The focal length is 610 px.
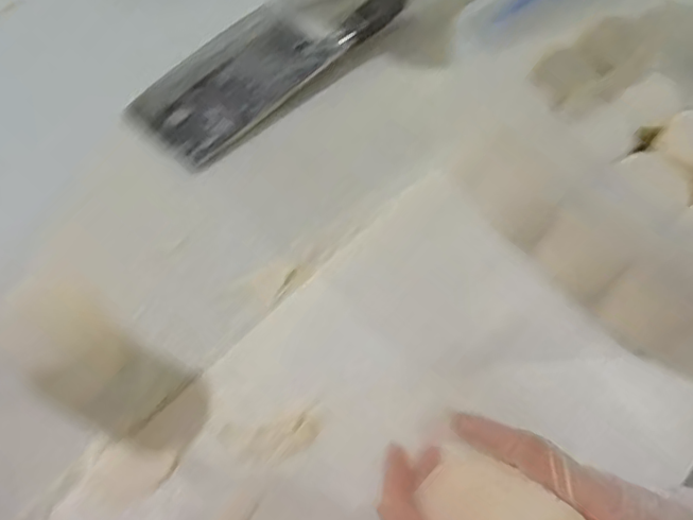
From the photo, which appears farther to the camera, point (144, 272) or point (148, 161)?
point (148, 161)

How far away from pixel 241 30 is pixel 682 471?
556 millimetres

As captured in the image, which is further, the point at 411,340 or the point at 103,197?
the point at 103,197

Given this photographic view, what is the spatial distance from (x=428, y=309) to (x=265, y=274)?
0.446 feet

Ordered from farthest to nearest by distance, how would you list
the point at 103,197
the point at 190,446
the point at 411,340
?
the point at 103,197
the point at 411,340
the point at 190,446

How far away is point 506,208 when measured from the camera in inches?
21.17

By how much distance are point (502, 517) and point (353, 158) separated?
34.9 cm

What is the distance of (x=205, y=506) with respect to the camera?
0.411m

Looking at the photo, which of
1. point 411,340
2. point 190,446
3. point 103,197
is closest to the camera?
point 190,446

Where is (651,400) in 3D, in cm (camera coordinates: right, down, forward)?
(23.1, 10.7, 47.0)

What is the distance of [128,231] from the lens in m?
0.514

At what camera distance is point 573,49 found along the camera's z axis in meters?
0.564

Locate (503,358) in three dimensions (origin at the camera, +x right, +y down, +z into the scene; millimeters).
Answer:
(124, 78, 487)

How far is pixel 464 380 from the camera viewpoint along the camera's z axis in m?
0.472

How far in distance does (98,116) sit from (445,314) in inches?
15.49

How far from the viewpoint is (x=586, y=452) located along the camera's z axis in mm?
449

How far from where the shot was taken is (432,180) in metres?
0.546

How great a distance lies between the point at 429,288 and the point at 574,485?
23.0 cm

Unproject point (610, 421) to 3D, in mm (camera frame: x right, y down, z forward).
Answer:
(198, 121, 461)

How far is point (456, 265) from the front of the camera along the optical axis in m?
0.512

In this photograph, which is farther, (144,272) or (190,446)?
(144,272)

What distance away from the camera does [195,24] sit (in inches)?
24.94

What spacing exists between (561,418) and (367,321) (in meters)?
0.164
